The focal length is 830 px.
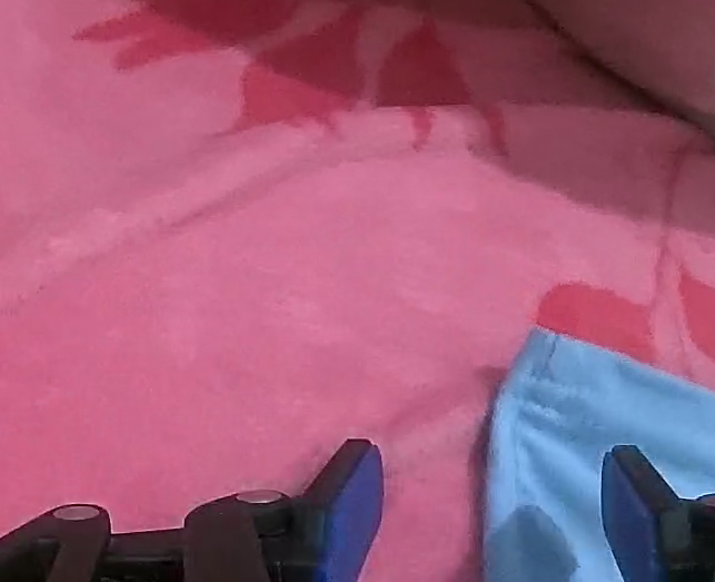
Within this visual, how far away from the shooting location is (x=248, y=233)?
18.6 cm

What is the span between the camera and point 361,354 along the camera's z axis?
0.179m

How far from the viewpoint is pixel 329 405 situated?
0.545ft

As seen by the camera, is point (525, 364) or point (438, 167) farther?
point (438, 167)

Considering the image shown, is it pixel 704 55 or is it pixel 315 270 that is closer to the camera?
pixel 315 270

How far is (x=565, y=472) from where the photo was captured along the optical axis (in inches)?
6.85

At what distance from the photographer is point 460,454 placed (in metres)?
0.175

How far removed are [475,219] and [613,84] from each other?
0.424 feet

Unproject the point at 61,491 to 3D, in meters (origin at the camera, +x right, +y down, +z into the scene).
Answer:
(-0.049, 0.032, 0.127)

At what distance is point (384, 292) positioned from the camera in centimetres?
19.4

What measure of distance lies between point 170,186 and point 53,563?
4.23 inches

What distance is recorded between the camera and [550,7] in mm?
314

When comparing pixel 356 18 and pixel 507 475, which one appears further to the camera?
pixel 356 18

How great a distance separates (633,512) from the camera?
0.361ft

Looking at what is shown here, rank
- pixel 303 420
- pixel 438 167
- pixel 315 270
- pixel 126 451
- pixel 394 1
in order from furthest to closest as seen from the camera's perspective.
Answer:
pixel 394 1 > pixel 438 167 > pixel 315 270 > pixel 303 420 > pixel 126 451

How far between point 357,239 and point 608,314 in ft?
0.270

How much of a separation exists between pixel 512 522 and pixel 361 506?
1.93 inches

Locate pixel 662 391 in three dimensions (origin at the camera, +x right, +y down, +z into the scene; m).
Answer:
(0.073, 0.025, 0.191)

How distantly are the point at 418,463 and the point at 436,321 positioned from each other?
4.1 cm

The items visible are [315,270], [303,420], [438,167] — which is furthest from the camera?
[438,167]

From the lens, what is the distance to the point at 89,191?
6.77 inches

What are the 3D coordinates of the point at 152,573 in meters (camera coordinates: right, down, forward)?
(-0.025, 0.033, 0.093)

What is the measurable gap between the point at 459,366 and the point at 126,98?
0.103 metres
